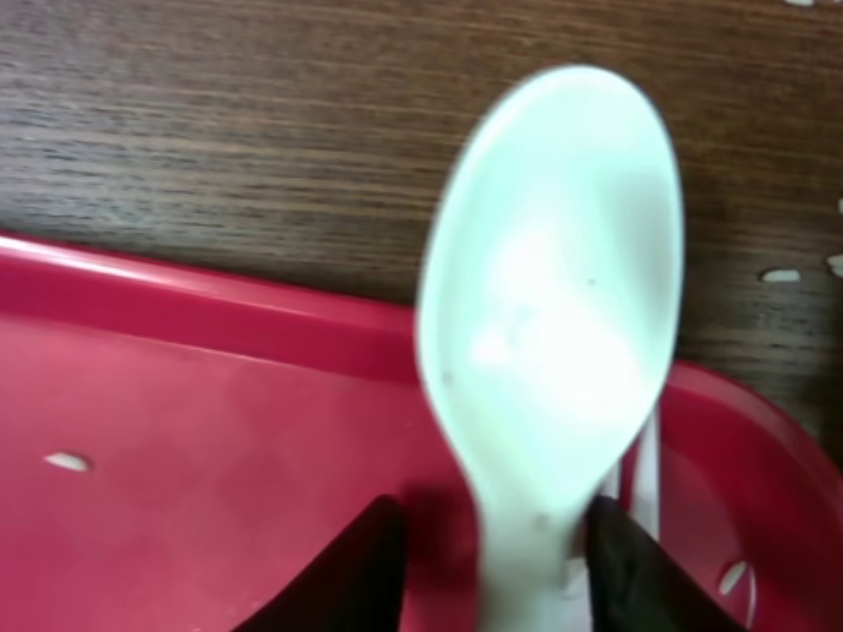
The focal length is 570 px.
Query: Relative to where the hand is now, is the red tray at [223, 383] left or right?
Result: Left.
